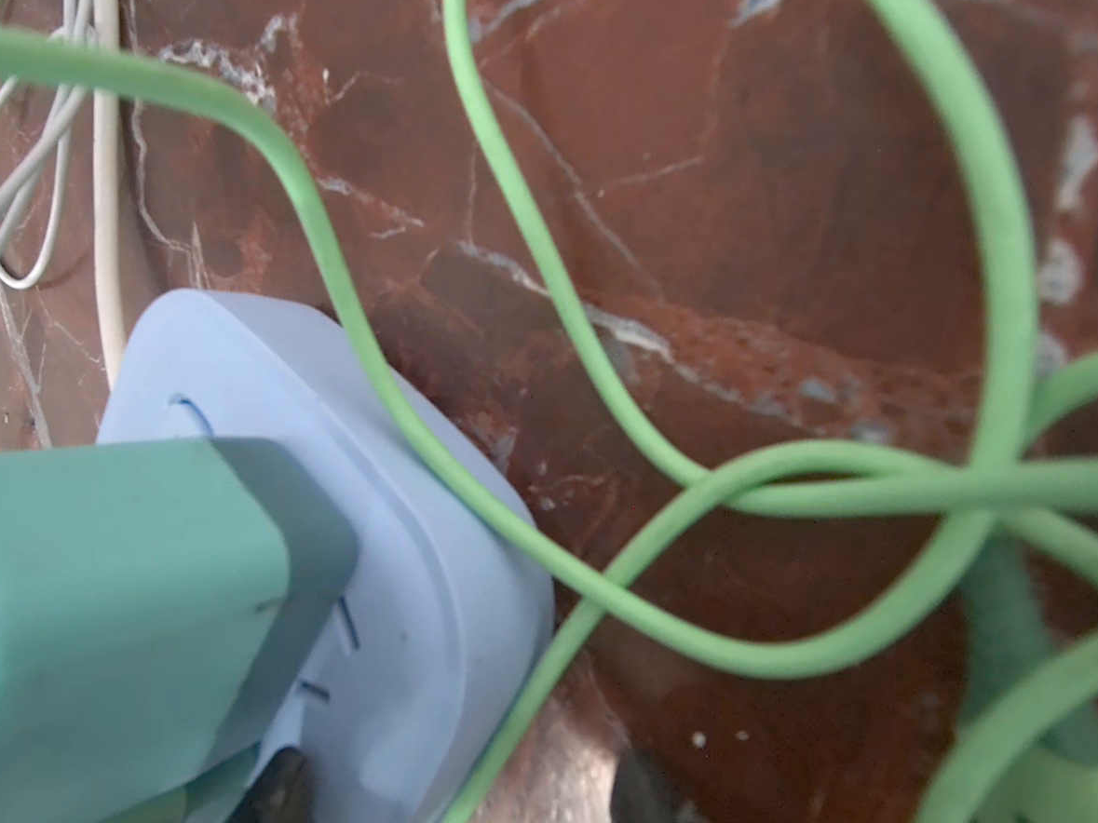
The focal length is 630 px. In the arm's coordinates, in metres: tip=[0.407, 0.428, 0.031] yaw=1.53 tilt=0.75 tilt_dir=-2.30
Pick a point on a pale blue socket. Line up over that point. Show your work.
Pale blue socket: at (435, 619)
Spot straight below the gripper: (447, 777)
Offset right in the picture ≈ 0.005 m
Offset up in the picture ≈ 0.025 m
Picture right, in the arm's axes = (cos(yaw), sin(yaw)) = (cos(1.53), sin(1.53)) = (0.041, 0.999)
Picture up, in the arm's axes = (-sin(yaw), cos(yaw)) = (-0.999, 0.041)
Move = offset right · picture right + offset up · picture up = 0.005 · (0.041, 0.999) + 0.025 · (-0.999, 0.041) = (-0.025, 0.006) m
New position = tip + move = (0.407, 0.428) + (-0.025, 0.006) = (0.382, 0.434) m
Length of the move = √((-0.025)² + 0.006²) = 0.026 m
Lined up before the move (within 0.02 m)? 0.026 ≥ 0.02, so no
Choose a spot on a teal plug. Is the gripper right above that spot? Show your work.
Teal plug: at (88, 628)
Spot straight below the gripper: (447, 777)
Offset right in the picture ≈ -0.012 m
Offset up in the picture ≈ 0.031 m
Picture right, in the arm's axes = (cos(yaw), sin(yaw)) = (cos(1.53), sin(1.53)) = (0.041, 0.999)
Picture up, in the arm's axes = (-sin(yaw), cos(yaw)) = (-0.999, 0.041)
Move = offset right · picture right + offset up · picture up = -0.012 · (0.041, 0.999) + 0.031 · (-0.999, 0.041) = (-0.031, -0.011) m
New position = tip + move = (0.407, 0.428) + (-0.031, -0.011) = (0.376, 0.417) m
Length of the move = √((-0.031)² + (-0.011)²) = 0.033 m
Lined up (within 0.02 m)? 0.033 ≥ 0.02, so no
